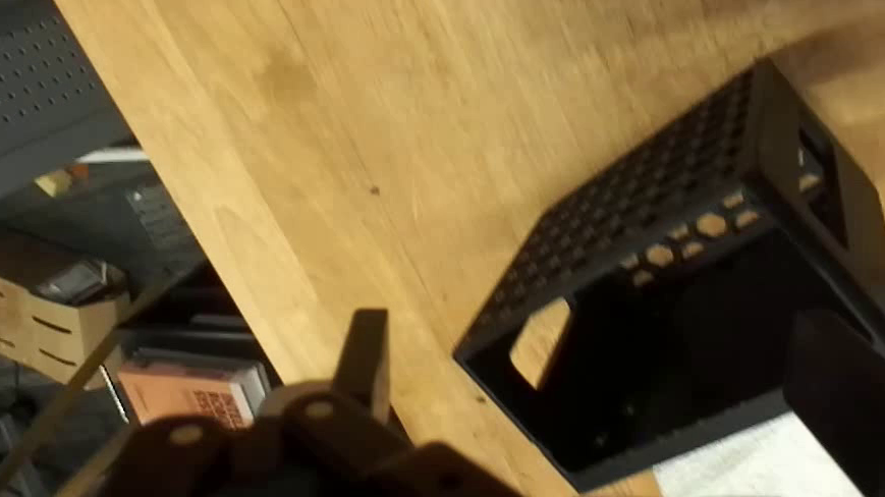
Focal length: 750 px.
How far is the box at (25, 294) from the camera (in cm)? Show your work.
Physical size ≈ 34.7 cm
Endpoints: (0, 353), (48, 243)
Apparent size = √((48 - 0)² + (353 - 243)²) = 120 px
Depth = focal length × physical size / apparent size = 750 × 34.7 / 120 = 216.9 cm
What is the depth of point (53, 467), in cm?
274.5
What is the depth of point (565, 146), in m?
0.381
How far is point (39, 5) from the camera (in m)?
1.005
